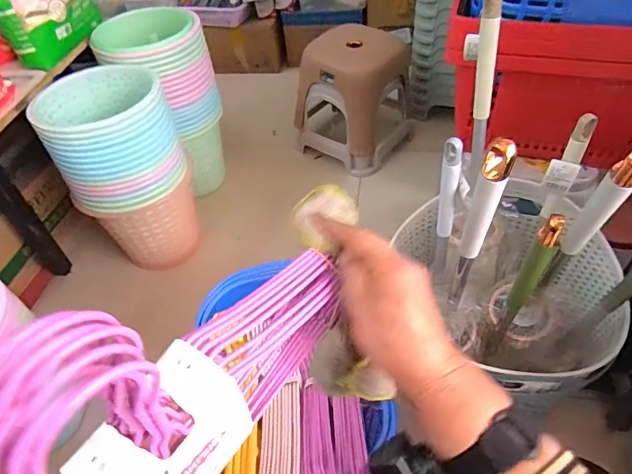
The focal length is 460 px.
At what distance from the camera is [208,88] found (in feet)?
3.899

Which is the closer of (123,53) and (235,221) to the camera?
(123,53)

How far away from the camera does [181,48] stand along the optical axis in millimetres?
1100

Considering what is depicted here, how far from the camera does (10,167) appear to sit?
40.93 inches

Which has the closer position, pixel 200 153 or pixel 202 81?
pixel 202 81

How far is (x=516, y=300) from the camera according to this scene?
617mm

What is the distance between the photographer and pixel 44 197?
1.208 meters

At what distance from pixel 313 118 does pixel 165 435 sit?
4.848 ft

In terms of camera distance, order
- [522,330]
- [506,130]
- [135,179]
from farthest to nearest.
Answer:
[135,179] > [506,130] > [522,330]

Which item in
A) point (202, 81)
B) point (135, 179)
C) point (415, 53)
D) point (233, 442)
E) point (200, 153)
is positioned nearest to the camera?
point (233, 442)

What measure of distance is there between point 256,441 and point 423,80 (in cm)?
120.1

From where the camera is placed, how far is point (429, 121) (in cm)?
149.8

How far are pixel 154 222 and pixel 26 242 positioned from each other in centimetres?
36.8

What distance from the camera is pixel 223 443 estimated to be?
0.279 metres

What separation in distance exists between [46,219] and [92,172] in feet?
1.347

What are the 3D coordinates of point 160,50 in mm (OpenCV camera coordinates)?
(-365, -437, 1078)

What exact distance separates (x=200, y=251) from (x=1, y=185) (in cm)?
48.9

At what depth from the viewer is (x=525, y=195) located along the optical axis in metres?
0.815

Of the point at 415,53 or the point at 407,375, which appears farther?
the point at 415,53

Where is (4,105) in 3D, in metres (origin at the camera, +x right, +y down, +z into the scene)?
(-0.605, -0.255, 0.893)

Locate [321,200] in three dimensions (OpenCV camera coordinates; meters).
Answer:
(0.005, -0.033, 0.419)

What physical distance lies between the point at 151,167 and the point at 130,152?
2.14 inches

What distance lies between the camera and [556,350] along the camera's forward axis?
29.51 inches
